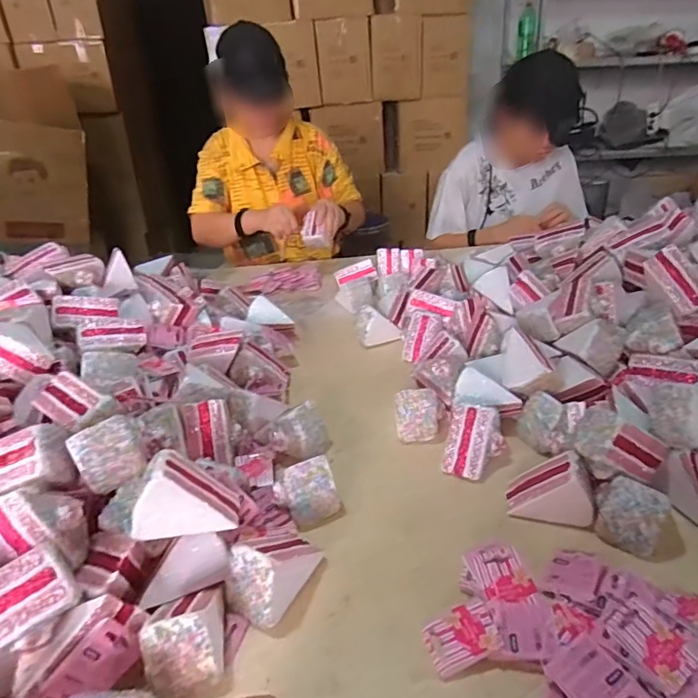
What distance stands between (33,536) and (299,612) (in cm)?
23.7

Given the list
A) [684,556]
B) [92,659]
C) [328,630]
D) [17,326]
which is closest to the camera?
[92,659]

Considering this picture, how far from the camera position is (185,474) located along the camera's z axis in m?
0.460

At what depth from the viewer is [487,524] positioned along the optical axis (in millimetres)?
560

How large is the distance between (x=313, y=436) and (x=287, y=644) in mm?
253

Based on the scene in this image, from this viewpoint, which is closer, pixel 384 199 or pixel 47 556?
pixel 47 556

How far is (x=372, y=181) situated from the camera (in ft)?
8.251

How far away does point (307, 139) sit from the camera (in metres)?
1.446

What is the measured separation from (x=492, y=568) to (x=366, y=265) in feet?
2.444

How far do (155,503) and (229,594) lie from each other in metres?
0.115

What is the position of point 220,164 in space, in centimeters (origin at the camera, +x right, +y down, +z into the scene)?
(-35.2, -50.8, 138.1)

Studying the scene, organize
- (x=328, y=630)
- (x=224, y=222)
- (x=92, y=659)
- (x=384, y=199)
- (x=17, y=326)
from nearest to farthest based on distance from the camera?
(x=92, y=659) → (x=328, y=630) → (x=17, y=326) → (x=224, y=222) → (x=384, y=199)

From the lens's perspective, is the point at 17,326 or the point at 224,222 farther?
the point at 224,222

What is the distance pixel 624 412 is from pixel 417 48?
2137 millimetres

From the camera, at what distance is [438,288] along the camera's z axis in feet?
3.360

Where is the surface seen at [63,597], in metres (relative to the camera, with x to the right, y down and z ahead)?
(-0.215, 0.186, 0.393)

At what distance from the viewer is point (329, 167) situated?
146.4cm

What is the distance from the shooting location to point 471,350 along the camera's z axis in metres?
0.844

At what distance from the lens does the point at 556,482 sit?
1.772 feet

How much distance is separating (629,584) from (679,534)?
103mm

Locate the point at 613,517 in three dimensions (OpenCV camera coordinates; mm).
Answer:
(271, 172, 514)

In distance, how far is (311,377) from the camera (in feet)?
2.796
